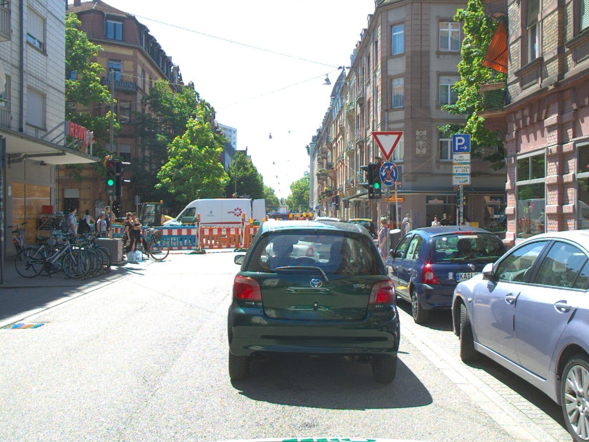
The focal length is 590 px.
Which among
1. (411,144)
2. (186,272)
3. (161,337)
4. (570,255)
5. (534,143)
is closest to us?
(570,255)

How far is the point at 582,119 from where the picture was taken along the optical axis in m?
13.7

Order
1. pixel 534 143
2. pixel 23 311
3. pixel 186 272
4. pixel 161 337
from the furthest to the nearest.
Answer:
pixel 186 272
pixel 534 143
pixel 23 311
pixel 161 337

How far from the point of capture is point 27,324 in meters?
9.37

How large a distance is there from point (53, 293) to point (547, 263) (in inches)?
415

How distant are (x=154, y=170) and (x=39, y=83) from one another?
95.7 ft

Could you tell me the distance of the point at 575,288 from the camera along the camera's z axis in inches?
173

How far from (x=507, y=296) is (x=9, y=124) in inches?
643

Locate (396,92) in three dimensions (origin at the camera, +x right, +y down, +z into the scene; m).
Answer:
(7.11, -8.59, 41.52)

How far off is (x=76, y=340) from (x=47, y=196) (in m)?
17.8

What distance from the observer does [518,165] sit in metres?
17.4

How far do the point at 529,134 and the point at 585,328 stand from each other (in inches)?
523

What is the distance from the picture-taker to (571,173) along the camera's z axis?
1415 centimetres

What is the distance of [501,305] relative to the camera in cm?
560

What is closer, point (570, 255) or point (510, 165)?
point (570, 255)

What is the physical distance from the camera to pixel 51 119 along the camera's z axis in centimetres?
2334

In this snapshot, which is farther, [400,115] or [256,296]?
[400,115]

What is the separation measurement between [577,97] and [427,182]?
86.8 ft

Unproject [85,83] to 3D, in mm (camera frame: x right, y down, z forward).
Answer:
(-16432, -10296, 46814)

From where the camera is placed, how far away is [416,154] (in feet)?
131

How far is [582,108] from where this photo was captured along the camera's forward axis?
1366 cm

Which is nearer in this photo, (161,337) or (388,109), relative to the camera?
(161,337)

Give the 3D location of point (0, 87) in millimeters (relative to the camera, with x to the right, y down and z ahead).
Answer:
(-8723, -3769, 17690)
